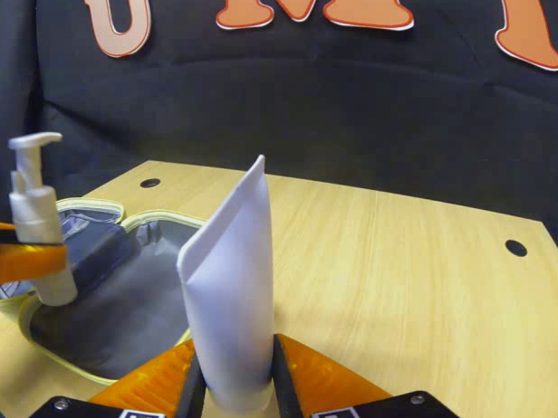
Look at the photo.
* **true distance the white tube located at (231, 287) to the suitcase located at (104, 323):** 33.6 cm
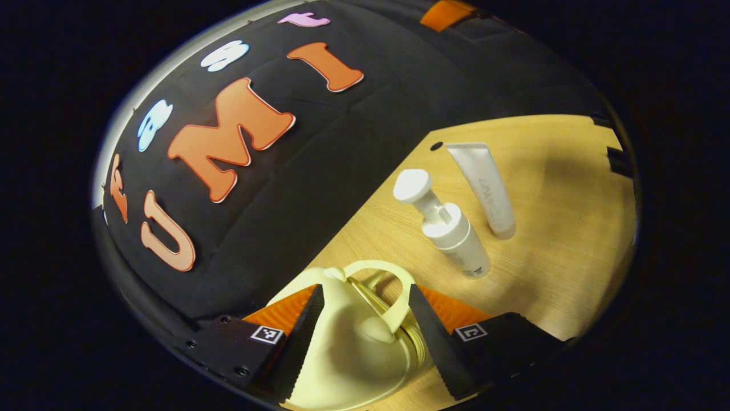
* **true distance the surface at (262, 164) to the surface at (462, 321):** 29.6 cm
